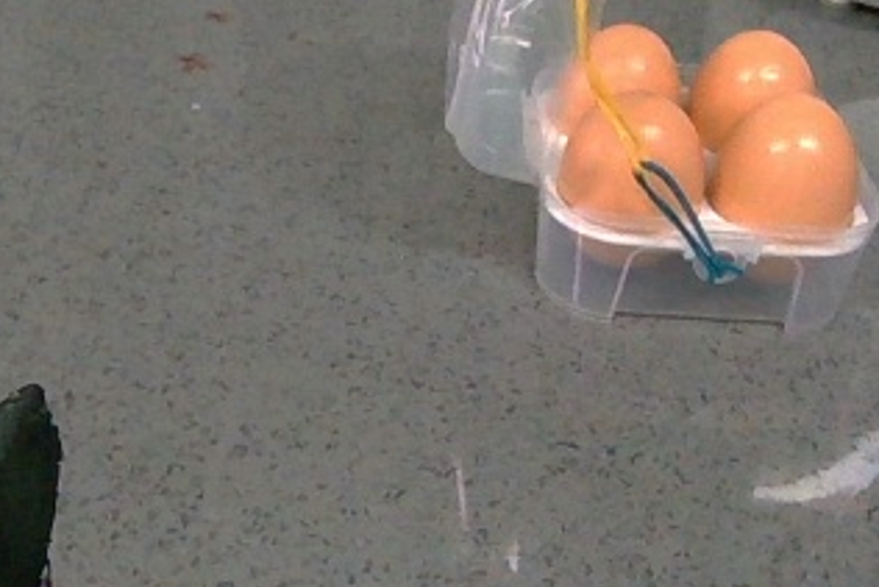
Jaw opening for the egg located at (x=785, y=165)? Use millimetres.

39 mm

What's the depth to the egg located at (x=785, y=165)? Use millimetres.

312 mm

